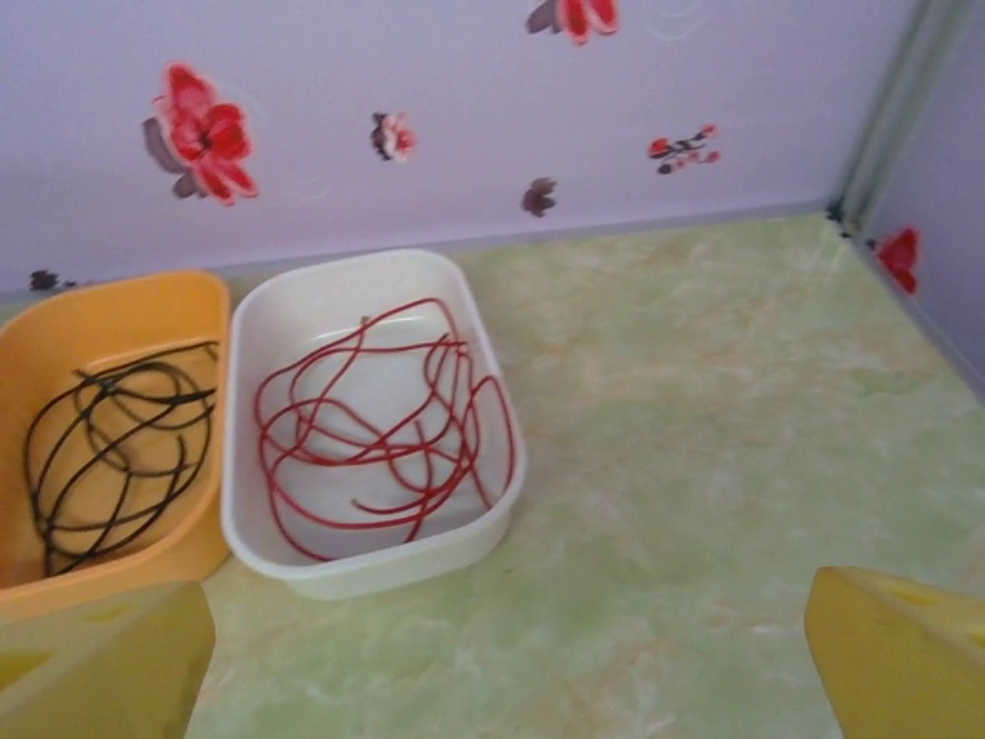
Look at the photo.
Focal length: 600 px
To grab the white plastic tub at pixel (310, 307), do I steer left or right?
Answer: Left.
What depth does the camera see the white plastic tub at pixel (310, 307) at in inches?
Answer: 18 inches.
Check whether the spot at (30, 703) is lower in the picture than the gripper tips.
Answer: Yes.
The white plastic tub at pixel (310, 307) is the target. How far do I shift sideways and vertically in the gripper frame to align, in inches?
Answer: Left: 6 inches / down: 3 inches.
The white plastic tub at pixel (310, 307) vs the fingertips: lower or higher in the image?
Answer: Higher.
